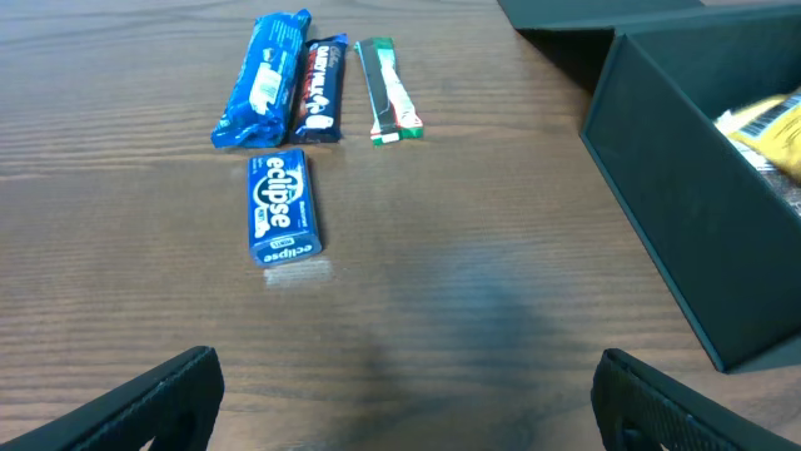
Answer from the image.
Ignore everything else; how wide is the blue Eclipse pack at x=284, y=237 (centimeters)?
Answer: 3.7 centimeters or so.
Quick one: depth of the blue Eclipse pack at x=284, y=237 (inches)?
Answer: I'd say 9.2 inches.
